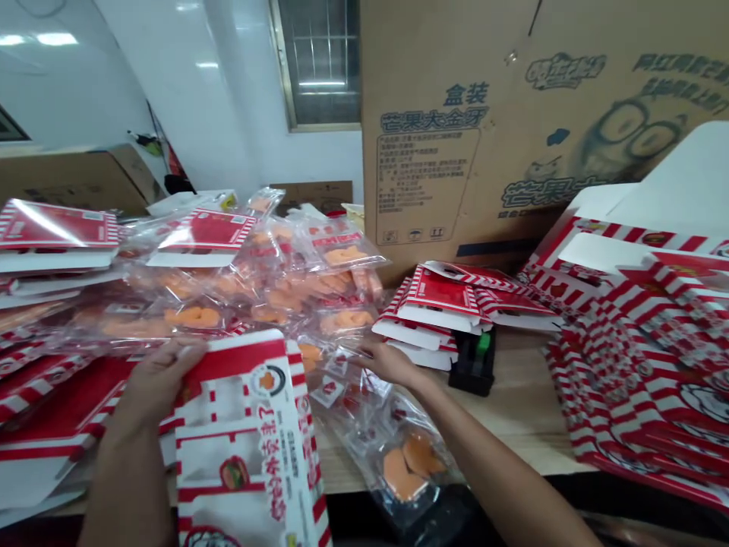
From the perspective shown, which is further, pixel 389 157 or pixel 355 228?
pixel 355 228

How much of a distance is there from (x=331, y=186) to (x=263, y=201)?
4.939 feet

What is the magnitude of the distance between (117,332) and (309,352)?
0.29 metres

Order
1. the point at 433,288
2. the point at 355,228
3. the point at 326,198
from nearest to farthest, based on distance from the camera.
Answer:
the point at 433,288, the point at 355,228, the point at 326,198

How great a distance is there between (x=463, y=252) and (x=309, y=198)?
1622 millimetres

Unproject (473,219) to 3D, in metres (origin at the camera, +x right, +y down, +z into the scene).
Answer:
(0.241, -0.160, 0.559)

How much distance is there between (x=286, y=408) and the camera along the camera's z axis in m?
0.22

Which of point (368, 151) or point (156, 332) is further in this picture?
point (368, 151)

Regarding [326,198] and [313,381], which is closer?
[313,381]

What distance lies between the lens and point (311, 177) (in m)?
1.81

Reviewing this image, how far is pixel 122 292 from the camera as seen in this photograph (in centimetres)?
39.5

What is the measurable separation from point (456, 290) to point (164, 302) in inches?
22.63

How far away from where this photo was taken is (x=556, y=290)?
551mm

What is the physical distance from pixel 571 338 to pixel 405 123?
57.1cm

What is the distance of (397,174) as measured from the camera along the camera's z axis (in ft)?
1.49

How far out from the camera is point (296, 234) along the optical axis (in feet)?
1.79

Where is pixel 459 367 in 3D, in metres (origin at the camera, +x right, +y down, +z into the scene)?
(0.160, 0.213, 0.431)

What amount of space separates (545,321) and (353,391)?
0.41m

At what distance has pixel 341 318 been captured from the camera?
0.52 meters

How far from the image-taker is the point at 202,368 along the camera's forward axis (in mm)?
240

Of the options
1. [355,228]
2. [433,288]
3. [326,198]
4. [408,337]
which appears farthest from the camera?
[326,198]

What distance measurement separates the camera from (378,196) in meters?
0.48

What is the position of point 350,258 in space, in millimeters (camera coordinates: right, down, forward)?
(-33, -42, 511)
